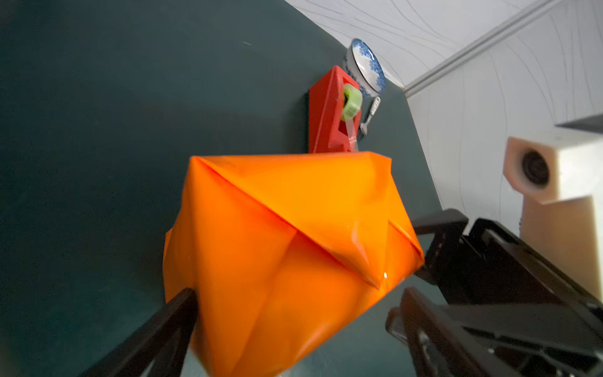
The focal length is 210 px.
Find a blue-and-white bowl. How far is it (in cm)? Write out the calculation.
Position in the image: (367, 64)
Edge pixels: (348, 47), (381, 92)
Apparent size = sqrt((381 - 348)^2 + (92 - 47)^2) = 56 px
Real size: about 11.8 cm
Depth = focal length * real size / apparent size = 210 * 11.8 / 56 = 44.2 cm
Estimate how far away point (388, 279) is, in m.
0.111
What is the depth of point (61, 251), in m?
0.141
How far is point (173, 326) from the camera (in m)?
0.078
